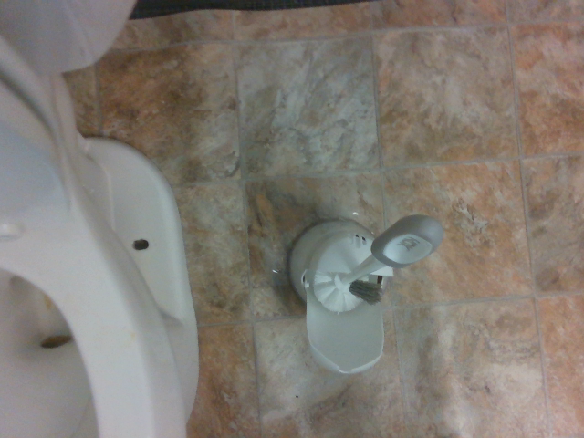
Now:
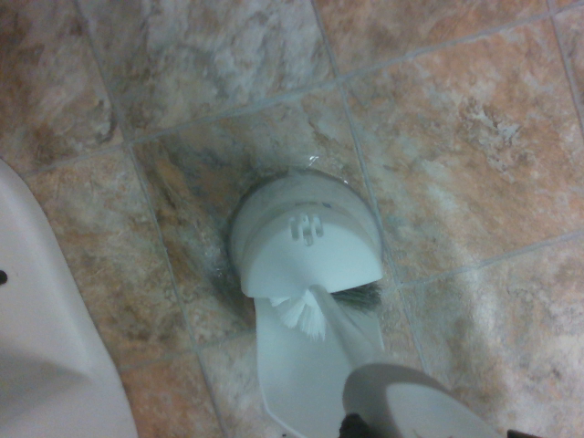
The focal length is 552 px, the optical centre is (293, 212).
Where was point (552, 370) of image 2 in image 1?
[485, 387]
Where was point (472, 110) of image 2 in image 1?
[459, 206]
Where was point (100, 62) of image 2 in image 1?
[239, 128]
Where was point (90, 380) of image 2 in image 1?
[184, 323]
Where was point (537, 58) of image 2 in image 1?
[505, 183]
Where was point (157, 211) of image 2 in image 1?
[249, 225]
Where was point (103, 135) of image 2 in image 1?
[229, 172]
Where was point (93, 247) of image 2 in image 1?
[204, 239]
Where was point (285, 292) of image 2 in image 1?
[339, 271]
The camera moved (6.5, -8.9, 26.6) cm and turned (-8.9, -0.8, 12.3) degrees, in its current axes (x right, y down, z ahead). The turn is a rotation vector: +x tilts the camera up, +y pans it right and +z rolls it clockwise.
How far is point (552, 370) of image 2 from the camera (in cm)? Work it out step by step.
Same point in image 1: (485, 387)
Lens distortion: small
Without the rotation = (485, 387) rotated by (8.9, 0.8, -12.3) degrees = (511, 254)
Shift in y = 254 − 370 = -116 px
Pixels from centre = 254 − 212 = 42 px
Depth = (focal length × move down − pixels from centre × move ahead) ÷ shift = (552 × (-8.9) − 42 × 26.6) ÷ (-116) = (-4912.8 − 1117.2) ÷ (-116) = -6030 ÷ (-116) = 52.0 cm
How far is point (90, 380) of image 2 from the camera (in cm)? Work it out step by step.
Same point in image 1: (184, 323)
Lens distortion: small
Without the rotation = (184, 323) rotated by (8.9, 0.8, -12.3) degrees = (211, 256)
Shift in y = 256 − 380 = -124 px
Pixels from centre = 256 − 212 = 44 px
Depth = (focal length × move down − pixels from centre × move ahead) ÷ shift = (552 × (-8.9) − 44 × 26.6) ÷ (-124) = (-4912.8 − 1170.4) ÷ (-124) = -6083.2 ÷ (-124) = 49.1 cm
